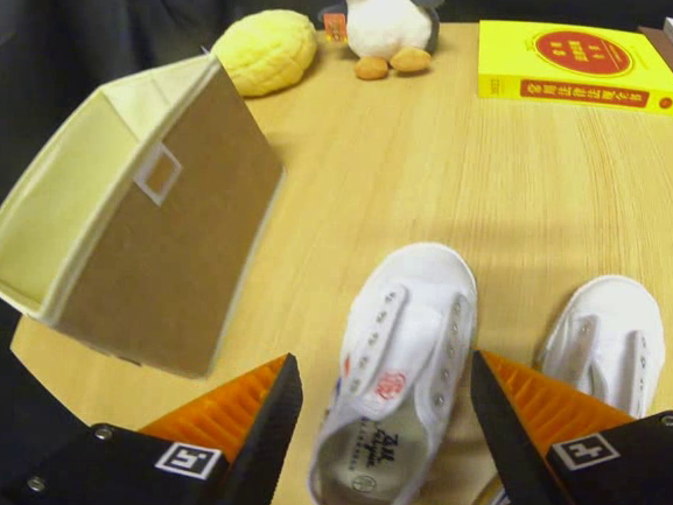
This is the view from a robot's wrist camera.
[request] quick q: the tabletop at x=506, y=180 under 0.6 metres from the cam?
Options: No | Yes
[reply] Yes
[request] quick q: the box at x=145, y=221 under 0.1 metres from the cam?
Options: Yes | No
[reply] No
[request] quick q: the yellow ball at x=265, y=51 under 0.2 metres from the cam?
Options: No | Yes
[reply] No
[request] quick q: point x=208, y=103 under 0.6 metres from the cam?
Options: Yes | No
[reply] Yes
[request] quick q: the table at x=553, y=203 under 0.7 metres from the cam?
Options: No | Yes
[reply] Yes
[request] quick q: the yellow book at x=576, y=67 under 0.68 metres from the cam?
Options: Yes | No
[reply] Yes
